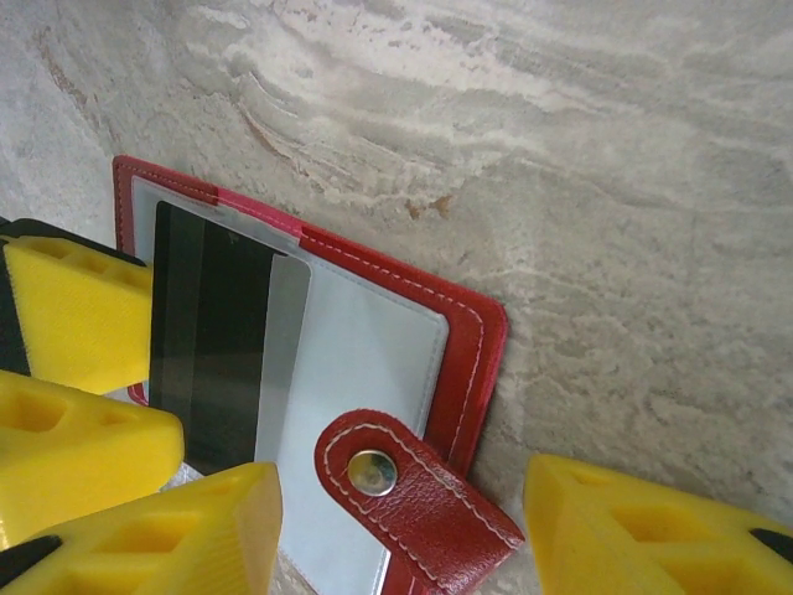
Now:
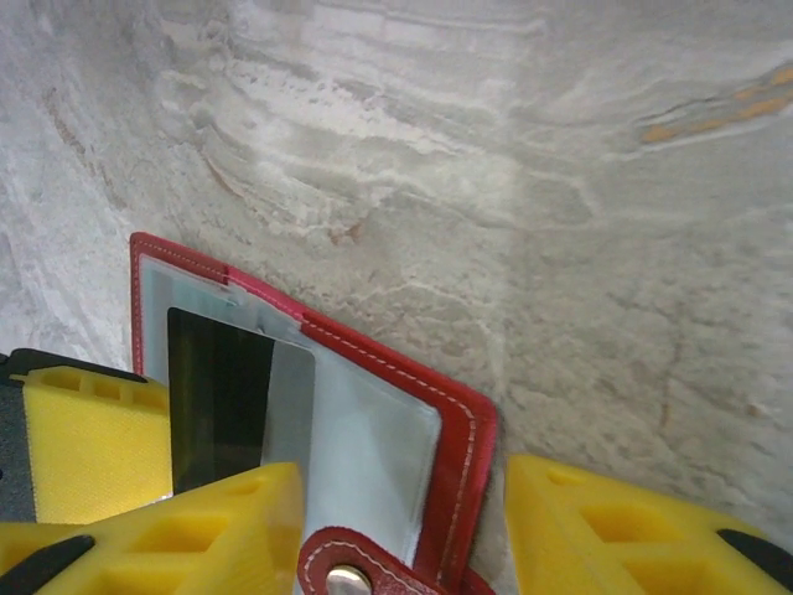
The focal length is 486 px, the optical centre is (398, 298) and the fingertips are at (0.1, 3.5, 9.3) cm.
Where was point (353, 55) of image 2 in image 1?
out of view
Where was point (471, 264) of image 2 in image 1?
[607, 250]
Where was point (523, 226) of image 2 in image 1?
[691, 206]
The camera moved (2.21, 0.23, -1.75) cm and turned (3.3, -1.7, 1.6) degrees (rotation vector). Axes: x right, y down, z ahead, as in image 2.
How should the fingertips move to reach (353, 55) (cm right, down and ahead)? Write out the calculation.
Same point in image 1: out of view, so can't triangulate
Estimated depth ≈ 10.9 cm
Right of the camera = (x - centre x) * depth / focal length = (353 - 398) * 10.9 / 486 = -1.0 cm
Down from the camera = (y - centre y) * depth / focal length = (55 - 298) * 10.9 / 486 = -5.5 cm
Offset = (right, down, depth) - fingertips = (-1.0, -5.5, 10.9) - (0.1, 3.5, 9.3) = (-1.1, -9.0, 1.6) cm
Between the fingers? no
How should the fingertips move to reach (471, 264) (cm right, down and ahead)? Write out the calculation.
Same point in image 1: (607, 250)
Lens distortion: small
Corrected for the turn = (607, 250) rotated by (-3.3, 1.7, -1.6) degrees = (622, 272)
Disparity in x = 622 - 471 = 151 px
Pixels from centre = 622 - 398 = 224 px
Depth = (focal length * move right - pixels from centre * move ahead) / disparity = (486 * 2.21 - 224 * (-1.75)) / 151 = (1074.06 - (-392)) / 151 = 1466.06 / 151 = 9.7 cm
Right of the camera = (x - centre x) * depth / focal length = (471 - 398) * 9.7 / 486 = 1.5 cm
Down from the camera = (y - centre y) * depth / focal length = (264 - 298) * 9.7 / 486 = -0.7 cm
Offset = (right, down, depth) - fingertips = (1.5, -0.7, 9.7) - (0.1, 3.5, 9.3) = (1.4, -4.2, 0.4) cm
Between the fingers? no
